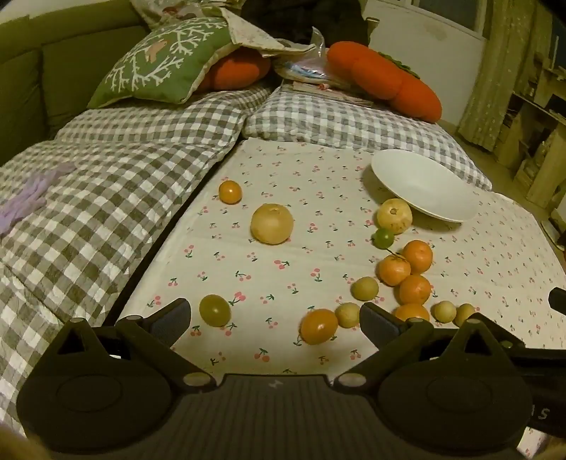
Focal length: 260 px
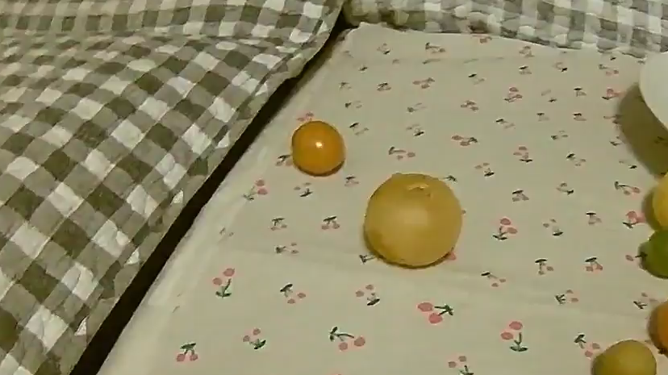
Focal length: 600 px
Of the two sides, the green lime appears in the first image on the right.
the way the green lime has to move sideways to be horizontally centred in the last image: left.
